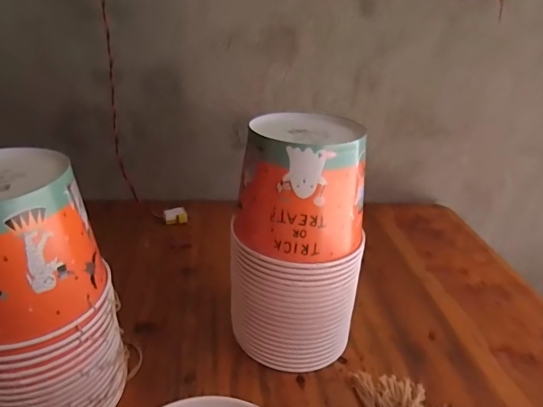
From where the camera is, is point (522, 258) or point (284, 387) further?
point (522, 258)

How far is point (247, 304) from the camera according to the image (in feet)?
1.754

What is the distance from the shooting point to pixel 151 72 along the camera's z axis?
0.812 metres

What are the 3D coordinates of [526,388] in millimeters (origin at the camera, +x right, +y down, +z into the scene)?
(314, 230, 552)

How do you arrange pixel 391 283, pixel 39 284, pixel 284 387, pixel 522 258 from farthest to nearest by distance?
pixel 522 258 → pixel 391 283 → pixel 284 387 → pixel 39 284

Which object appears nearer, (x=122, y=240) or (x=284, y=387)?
(x=284, y=387)

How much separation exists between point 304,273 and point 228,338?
15.1 centimetres

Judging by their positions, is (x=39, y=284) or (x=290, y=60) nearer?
(x=39, y=284)

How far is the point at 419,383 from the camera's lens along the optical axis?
0.525 meters

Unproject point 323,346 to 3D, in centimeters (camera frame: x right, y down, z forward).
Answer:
(6.5, 18.1, 54.2)

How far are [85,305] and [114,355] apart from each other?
97 mm

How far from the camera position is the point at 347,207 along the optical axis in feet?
1.531

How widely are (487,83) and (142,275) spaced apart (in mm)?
751

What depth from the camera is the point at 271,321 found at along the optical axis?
0.527 m

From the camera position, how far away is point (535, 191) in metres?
0.995

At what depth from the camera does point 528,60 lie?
33.55 inches

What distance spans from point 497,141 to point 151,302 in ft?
2.528

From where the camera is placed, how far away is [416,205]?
96.2 cm

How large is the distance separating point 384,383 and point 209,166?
1.739 feet

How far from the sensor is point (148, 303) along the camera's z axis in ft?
2.020

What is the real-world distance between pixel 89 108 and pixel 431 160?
0.714 metres

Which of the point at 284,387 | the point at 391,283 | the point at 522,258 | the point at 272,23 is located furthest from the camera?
the point at 522,258

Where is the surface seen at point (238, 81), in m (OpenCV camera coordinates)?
(-0.066, -0.242, 0.835)
